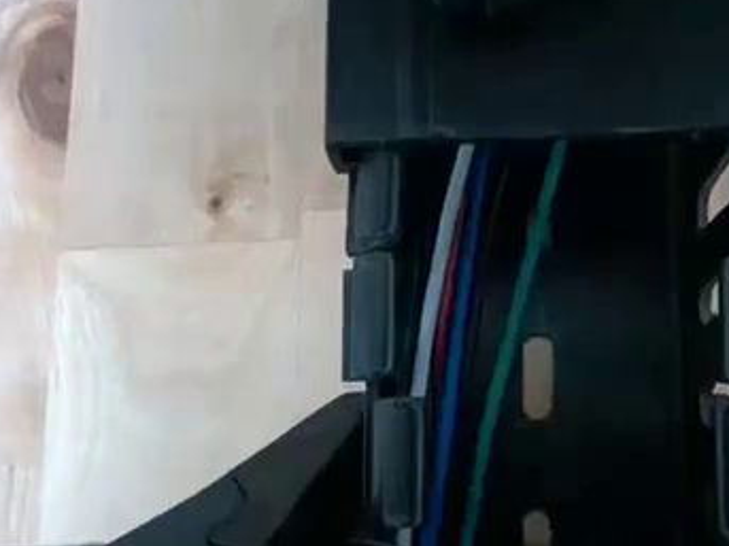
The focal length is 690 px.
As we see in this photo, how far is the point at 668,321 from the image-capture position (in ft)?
0.291

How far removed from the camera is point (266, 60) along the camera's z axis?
12.1cm

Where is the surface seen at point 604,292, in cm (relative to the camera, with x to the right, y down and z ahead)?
(3.3, 0.3, 9.1)

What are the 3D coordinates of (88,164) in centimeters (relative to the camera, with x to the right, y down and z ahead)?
(-4.4, -1.8, 12.2)

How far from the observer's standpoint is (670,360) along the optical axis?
0.288 ft

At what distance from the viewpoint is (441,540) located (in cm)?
8.8

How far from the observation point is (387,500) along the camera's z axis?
78 mm

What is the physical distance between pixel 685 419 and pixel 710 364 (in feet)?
0.039

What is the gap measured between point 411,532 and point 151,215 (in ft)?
0.218

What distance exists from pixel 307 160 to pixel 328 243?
0.048 ft

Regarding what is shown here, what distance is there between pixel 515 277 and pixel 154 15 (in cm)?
7.8

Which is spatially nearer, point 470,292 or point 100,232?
point 470,292

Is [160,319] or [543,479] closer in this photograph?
[543,479]

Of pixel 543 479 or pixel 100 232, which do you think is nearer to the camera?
pixel 543 479

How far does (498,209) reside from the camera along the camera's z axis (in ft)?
0.304

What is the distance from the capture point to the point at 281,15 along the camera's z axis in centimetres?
12.2

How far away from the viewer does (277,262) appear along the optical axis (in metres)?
0.114

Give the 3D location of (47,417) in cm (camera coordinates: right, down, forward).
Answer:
(-4.9, 2.3, 11.7)

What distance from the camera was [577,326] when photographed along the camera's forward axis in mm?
91

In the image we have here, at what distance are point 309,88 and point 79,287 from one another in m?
0.049
